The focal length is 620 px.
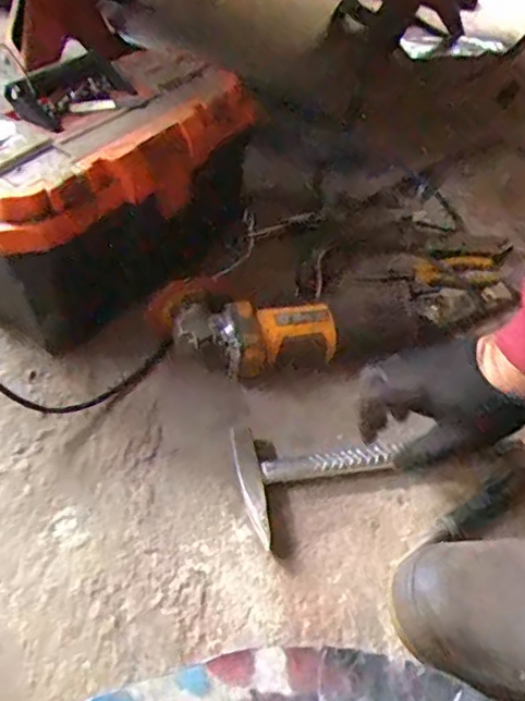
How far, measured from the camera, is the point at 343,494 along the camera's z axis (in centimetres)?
58.3

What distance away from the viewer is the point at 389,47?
1.354 m

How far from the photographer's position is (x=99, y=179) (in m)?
0.593

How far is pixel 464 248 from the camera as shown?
32.94 inches

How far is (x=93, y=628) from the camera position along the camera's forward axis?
0.492m

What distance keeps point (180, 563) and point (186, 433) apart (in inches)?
5.30

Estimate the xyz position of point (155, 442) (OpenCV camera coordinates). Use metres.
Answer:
(-0.107, 0.091, 0.617)

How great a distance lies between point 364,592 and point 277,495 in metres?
0.108

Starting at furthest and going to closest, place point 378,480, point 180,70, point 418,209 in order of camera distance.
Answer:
point 418,209
point 180,70
point 378,480

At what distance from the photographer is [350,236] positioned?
838mm

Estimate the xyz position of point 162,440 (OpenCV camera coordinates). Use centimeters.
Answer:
(-9.9, 8.9, 61.9)

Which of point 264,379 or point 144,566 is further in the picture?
point 264,379

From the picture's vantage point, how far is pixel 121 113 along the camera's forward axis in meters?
0.673

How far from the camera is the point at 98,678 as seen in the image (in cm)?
46.9

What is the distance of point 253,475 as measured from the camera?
0.575 metres

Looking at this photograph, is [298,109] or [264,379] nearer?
[264,379]

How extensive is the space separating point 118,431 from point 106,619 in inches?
7.22

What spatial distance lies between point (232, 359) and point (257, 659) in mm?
292

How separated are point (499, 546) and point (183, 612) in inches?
9.96

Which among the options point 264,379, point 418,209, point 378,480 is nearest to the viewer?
point 378,480

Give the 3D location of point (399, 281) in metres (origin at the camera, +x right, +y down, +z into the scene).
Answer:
(0.171, -0.087, 0.784)

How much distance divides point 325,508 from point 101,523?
0.200 metres

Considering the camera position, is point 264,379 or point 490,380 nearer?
point 490,380
